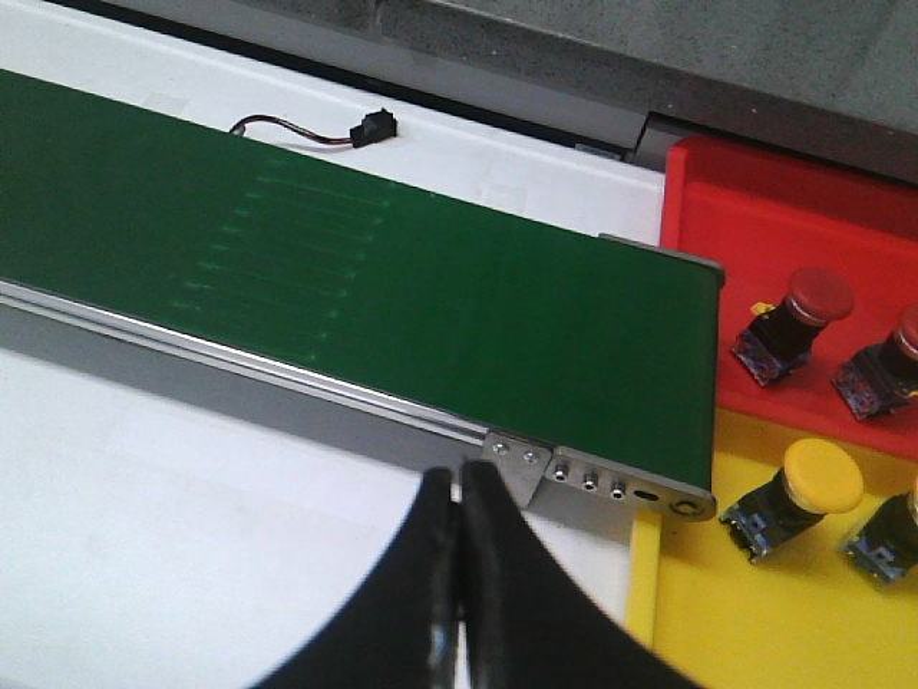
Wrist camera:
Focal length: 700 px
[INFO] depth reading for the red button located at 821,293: 410 mm
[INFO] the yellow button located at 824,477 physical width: 37 mm
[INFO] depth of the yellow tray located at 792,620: 371 mm
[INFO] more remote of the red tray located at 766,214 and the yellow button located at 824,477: the red tray
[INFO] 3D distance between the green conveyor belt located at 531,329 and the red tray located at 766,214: 293 mm
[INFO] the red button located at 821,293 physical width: 36 mm
